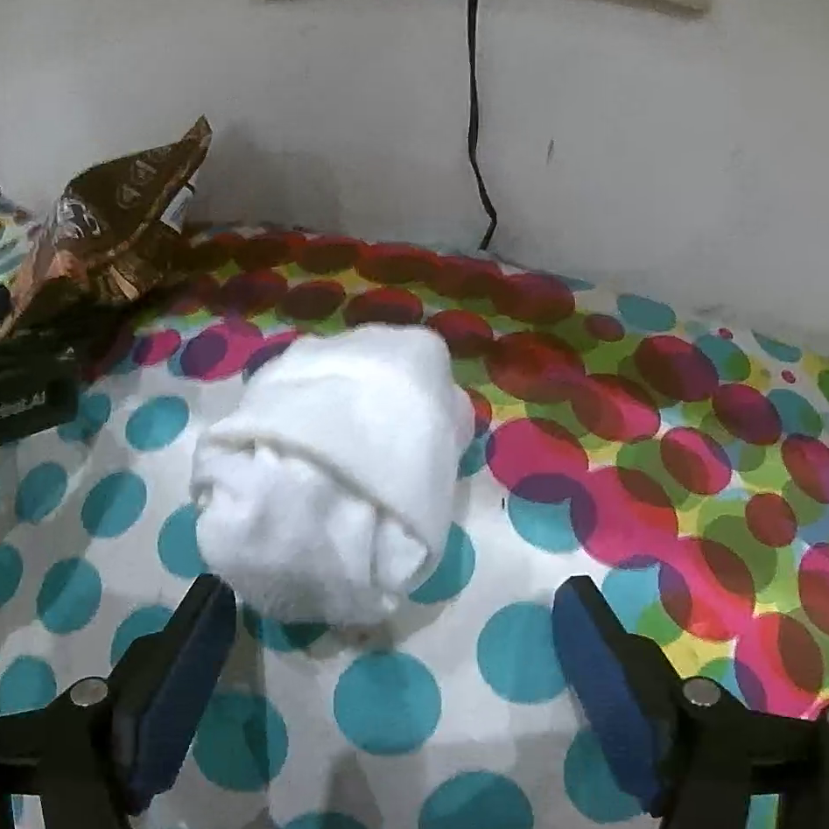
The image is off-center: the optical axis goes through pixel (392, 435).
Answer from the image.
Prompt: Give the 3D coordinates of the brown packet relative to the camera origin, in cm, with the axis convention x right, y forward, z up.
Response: (-11.2, 18.1, 7.9)

